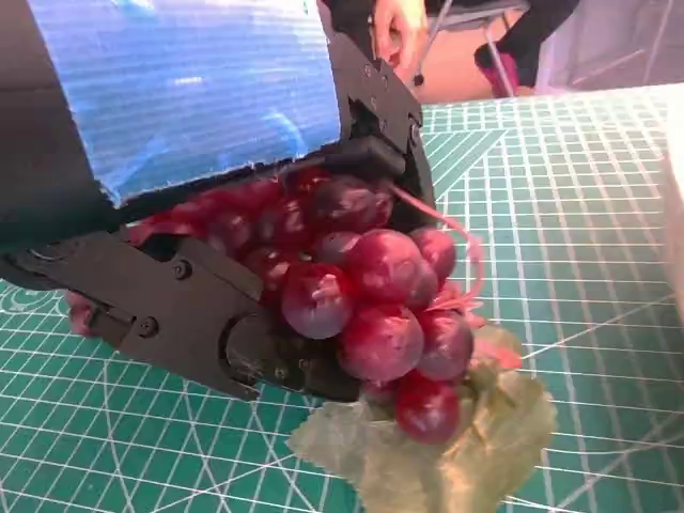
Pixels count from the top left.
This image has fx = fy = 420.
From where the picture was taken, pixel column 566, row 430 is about 116mm away.
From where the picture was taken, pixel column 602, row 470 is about 107mm away.
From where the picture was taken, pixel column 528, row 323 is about 144mm away.
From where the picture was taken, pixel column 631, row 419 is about 115mm away.
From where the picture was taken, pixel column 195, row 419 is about 139mm away.
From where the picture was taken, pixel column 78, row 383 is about 158mm away.
